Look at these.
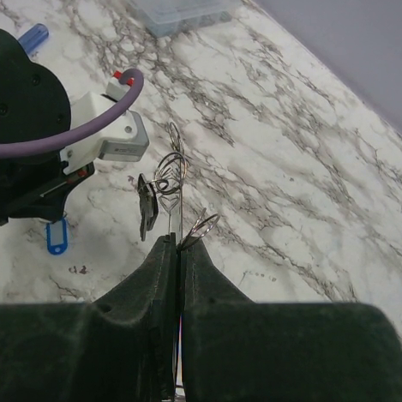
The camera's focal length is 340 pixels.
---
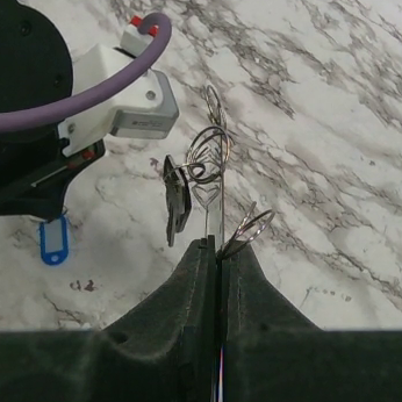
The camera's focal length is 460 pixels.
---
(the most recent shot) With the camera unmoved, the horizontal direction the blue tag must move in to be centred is right.
